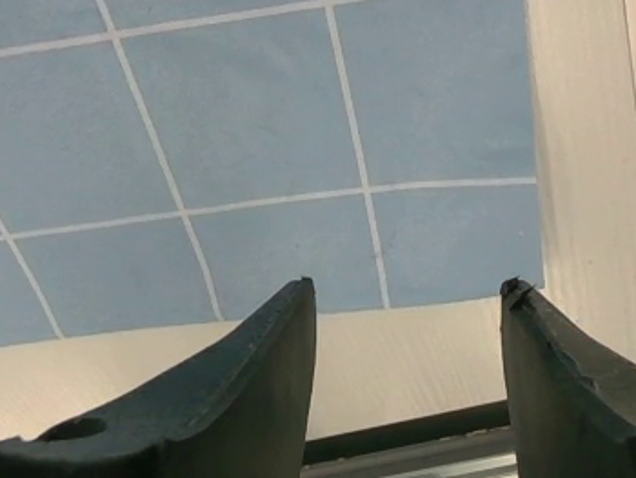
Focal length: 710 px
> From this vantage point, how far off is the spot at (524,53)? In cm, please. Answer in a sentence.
The spot at (524,53) is at a depth of 26.5 cm.
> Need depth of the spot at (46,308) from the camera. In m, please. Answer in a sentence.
From the viewpoint of this photo, the spot at (46,308) is 0.363 m away.
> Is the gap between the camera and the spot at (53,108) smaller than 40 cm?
Yes
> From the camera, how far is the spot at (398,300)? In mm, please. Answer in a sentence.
In camera coordinates, the spot at (398,300) has a depth of 344 mm.
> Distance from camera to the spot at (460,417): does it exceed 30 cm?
Yes
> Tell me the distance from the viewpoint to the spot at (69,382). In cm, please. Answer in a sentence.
The estimated depth of the spot at (69,382) from the camera is 39.3 cm.
